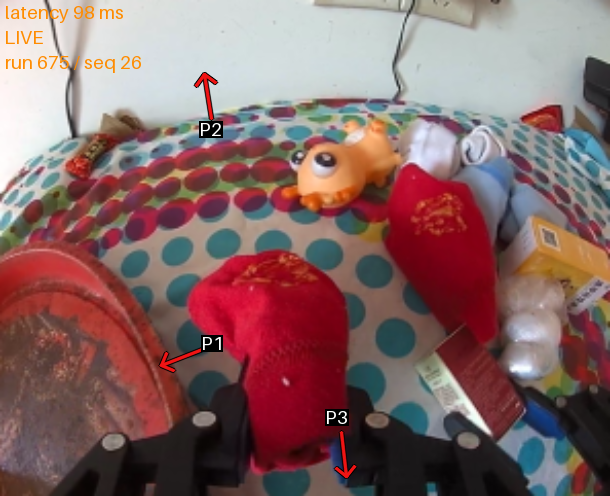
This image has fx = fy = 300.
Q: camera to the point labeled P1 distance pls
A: The camera is separated from the point labeled P1 by 0.117m.
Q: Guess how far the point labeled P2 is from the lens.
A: As far as I can tell, the point labeled P2 is 0.262m from the camera.
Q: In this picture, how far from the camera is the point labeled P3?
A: Seen from the camera, the point labeled P3 lies at a depth of 0.059m.
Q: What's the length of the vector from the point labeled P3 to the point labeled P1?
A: The Euclidean distance from the point labeled P3 to the point labeled P1 measures 0.095m.
